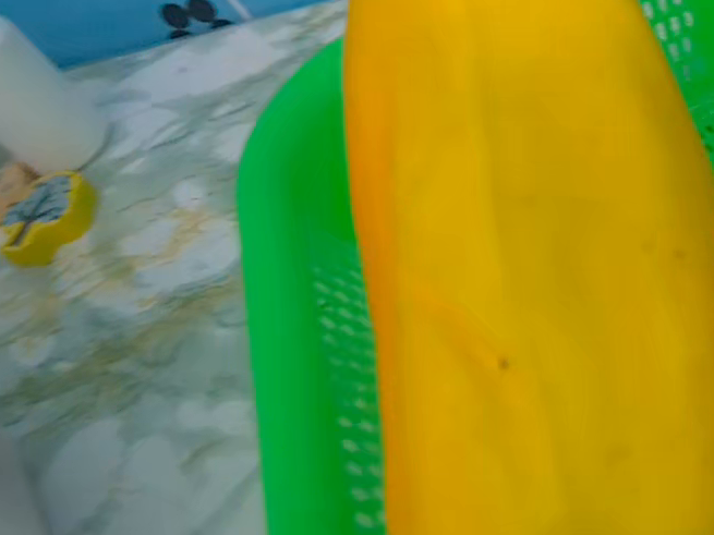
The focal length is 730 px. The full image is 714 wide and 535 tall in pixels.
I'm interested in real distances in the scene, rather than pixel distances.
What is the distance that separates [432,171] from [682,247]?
0.03 m

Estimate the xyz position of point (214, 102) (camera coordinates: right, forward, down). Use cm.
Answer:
(-8.5, 51.1, -10.1)

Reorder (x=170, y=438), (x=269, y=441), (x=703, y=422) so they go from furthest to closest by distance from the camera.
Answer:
1. (x=170, y=438)
2. (x=269, y=441)
3. (x=703, y=422)

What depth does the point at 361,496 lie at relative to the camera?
0.22 meters

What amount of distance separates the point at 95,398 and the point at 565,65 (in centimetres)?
36.3

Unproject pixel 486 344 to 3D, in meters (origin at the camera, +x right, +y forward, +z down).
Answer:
(0.013, 0.069, 0.007)

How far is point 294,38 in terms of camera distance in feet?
1.71

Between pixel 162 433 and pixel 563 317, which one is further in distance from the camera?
pixel 162 433

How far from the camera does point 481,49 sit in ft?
0.26

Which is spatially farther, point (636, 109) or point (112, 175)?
point (112, 175)

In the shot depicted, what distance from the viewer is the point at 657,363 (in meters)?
0.07

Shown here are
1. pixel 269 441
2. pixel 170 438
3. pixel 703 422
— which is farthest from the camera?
pixel 170 438

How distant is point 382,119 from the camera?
86 mm

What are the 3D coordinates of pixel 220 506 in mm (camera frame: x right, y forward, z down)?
(-50, 336, 90)

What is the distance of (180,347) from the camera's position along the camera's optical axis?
0.40 m

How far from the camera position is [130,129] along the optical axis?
20.87 inches

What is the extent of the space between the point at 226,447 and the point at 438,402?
29.3 centimetres

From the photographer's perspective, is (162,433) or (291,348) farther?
(162,433)

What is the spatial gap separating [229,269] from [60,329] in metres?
0.09

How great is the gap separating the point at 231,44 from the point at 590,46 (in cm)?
49.7

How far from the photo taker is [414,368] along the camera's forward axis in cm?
7.5

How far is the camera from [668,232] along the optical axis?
6.9cm

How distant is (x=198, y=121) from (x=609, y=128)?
45.4 centimetres
